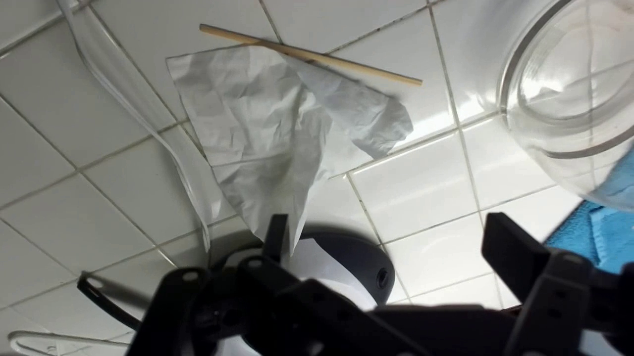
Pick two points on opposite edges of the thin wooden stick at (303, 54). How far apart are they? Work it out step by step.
Actual size ~ 18.3 cm
Opposite edges: (199, 28), (421, 84)
Size in the image = sqrt((421 - 199)**2 + (84 - 28)**2) = 229 px
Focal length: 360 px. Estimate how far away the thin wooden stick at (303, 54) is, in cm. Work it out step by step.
Depth = focal length * actual size / size in the image = 360 * 18.3 / 229 = 28.8 cm
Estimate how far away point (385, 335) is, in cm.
7.5
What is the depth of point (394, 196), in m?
0.379
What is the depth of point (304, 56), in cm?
29.1
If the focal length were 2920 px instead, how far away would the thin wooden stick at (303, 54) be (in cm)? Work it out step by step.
Depth = focal length * actual size / size in the image = 2920 * 18.3 / 229 = 233.3 cm
